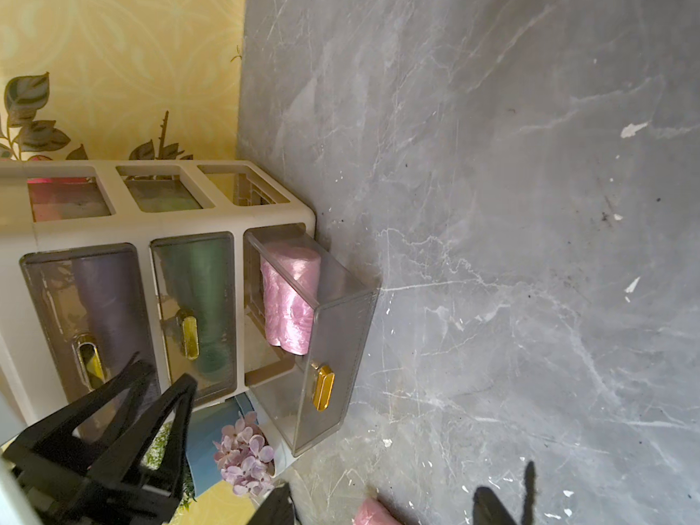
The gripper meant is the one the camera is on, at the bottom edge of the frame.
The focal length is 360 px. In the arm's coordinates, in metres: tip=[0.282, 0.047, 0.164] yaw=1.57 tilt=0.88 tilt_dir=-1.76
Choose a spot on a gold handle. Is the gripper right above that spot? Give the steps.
Gold handle: pixel (324, 374)
Spot straight below the gripper: (610, 338)
Offset right in the picture ≈ -0.192 m
Offset up in the picture ≈ -0.083 m
Picture right, in the arm's axes = (cos(yaw), sin(yaw)) = (cos(1.57), sin(1.57)) = (0.001, 1.000)
Picture up, in the arm's axes = (-sin(yaw), cos(yaw)) = (-1.000, 0.001)
Move = offset right × picture right + offset up × picture up = -0.192 × (0.001, 1.000) + (-0.083) × (-1.000, 0.001) = (0.083, -0.192) m
Goal = tip + move = (0.282, 0.047) + (0.083, -0.192) = (0.365, -0.145) m
Length of the move = √(0.083² + (-0.192)²) = 0.209 m
Lined up (within 0.02 m)? 0.209 ≥ 0.02, so no
